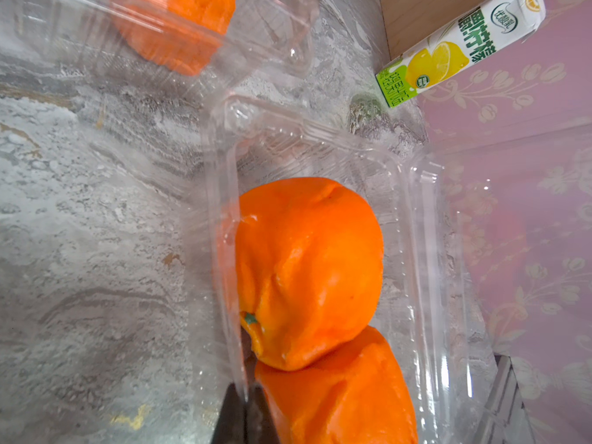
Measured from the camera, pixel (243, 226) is 119 mm away.
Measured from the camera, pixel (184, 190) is 147 mm away.
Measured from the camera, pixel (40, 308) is 90 mm away.
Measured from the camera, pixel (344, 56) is 332 mm away.
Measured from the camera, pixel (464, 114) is 530 mm away.
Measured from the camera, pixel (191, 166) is 153 mm away.
